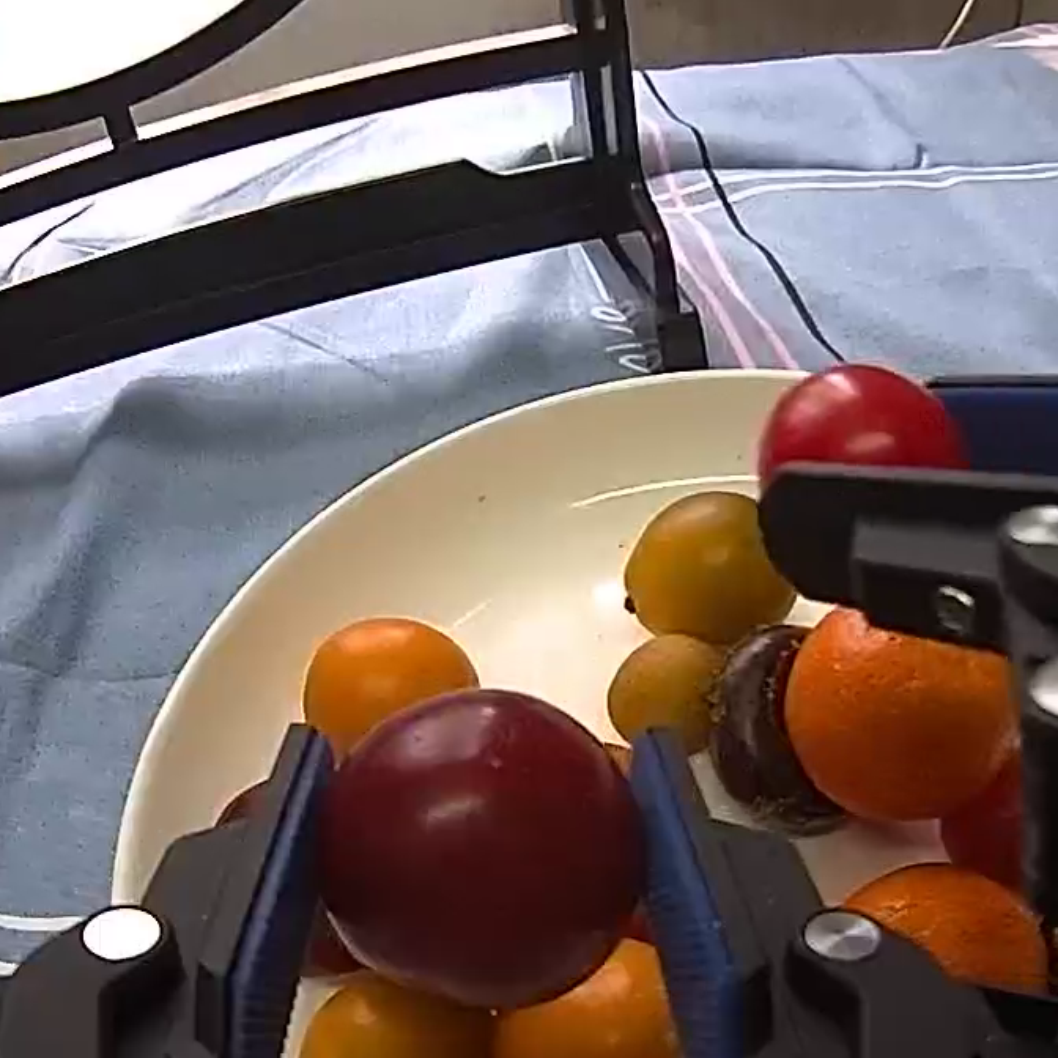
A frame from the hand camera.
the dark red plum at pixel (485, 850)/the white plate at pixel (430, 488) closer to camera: The dark red plum
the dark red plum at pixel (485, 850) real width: 3.6 cm
